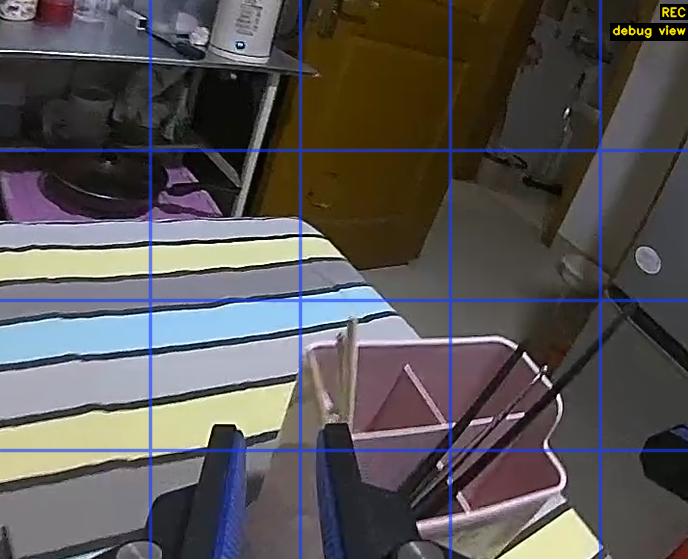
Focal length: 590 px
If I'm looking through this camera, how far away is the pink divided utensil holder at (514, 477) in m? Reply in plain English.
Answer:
That's 0.341 m.
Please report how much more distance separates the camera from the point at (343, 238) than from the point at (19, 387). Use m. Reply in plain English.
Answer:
About 1.646 m.
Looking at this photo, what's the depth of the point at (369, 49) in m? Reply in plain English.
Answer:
1.587 m.
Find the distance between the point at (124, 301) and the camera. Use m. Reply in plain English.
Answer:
The depth is 0.484 m.
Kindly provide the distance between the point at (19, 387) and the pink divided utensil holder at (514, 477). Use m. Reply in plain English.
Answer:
Roughly 0.336 m in a straight line.
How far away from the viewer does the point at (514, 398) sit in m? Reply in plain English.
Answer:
0.349 m.
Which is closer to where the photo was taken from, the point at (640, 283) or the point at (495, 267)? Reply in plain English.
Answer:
The point at (640, 283) sits closer.
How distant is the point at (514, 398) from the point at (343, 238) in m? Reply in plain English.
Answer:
Close to 1.679 m.
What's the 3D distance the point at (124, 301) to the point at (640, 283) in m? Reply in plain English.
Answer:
About 0.988 m.
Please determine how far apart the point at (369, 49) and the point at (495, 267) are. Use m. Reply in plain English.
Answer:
Roughly 1.342 m.
